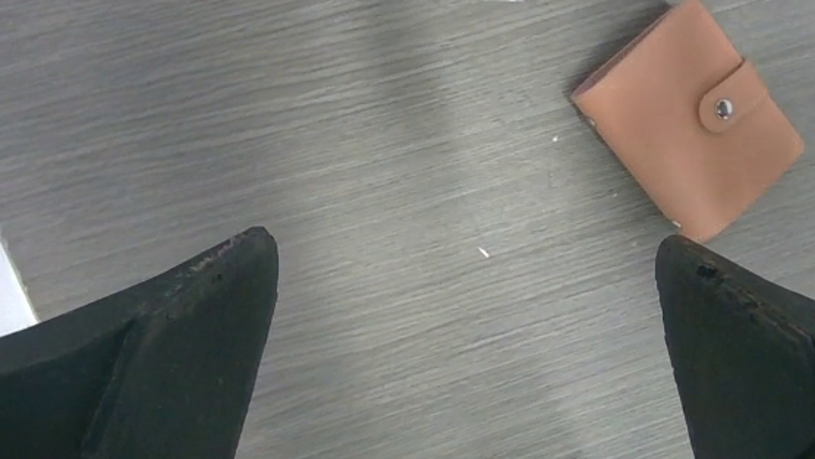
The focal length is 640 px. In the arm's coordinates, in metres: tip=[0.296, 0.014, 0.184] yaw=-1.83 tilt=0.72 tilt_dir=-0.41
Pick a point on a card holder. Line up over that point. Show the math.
Card holder: pixel (675, 101)
Spot straight below the gripper: (423, 145)
Gap right in the picture ≈ 0.120 m
Gap up in the picture ≈ 0.022 m
Picture right, in the arm's axes = (cos(yaw), sin(yaw)) = (cos(-1.83), sin(-1.83)) = (-0.256, -0.967)
Picture up, in the arm's axes = (-sin(yaw), cos(yaw)) = (0.967, -0.256)
Move = gap right × picture right + gap up × picture up = 0.120 × (-0.256, -0.967) + 0.022 × (0.967, -0.256) = (-0.009, -0.122) m
New position = tip + move = (0.296, 0.014) + (-0.009, -0.122) = (0.287, -0.108) m
Length of the move = √((-0.009)² + (-0.122)²) = 0.122 m
Lined up already (within 0.02 m)? 0.122 ≥ 0.02, so no
